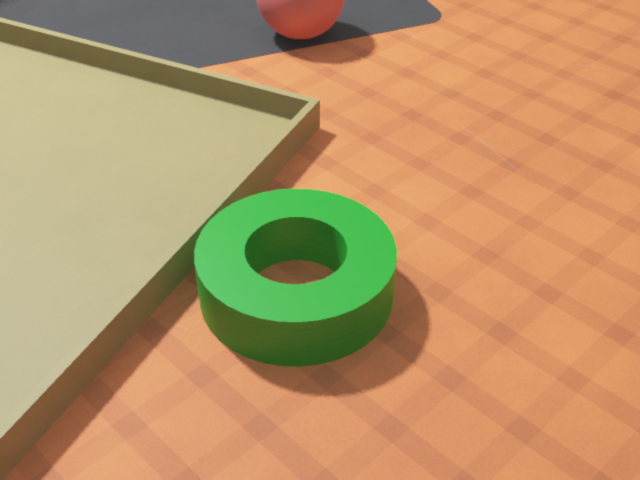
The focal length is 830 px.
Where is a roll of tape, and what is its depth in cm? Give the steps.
Pixel: (296, 310)
Opposite edges: (196, 277), (395, 277)
Size in pixels = 395 - 196 = 199 px
Actual size: about 6.0 cm
Depth = focal length * actual size / size in pixels = 830 * 6.0 / 199 = 25.0 cm
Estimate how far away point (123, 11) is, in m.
0.43
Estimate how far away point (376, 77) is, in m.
0.38
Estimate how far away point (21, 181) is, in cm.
30.9
